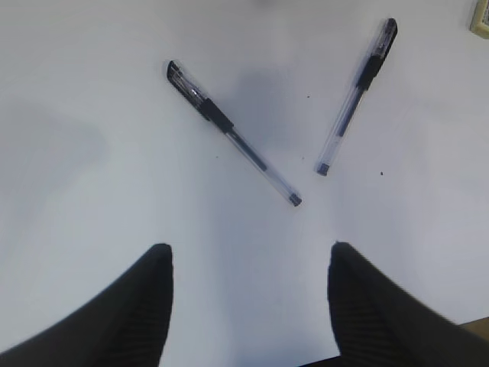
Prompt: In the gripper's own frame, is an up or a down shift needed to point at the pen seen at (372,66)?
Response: Shift up.

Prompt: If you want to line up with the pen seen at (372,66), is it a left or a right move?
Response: Right, judging by the image.

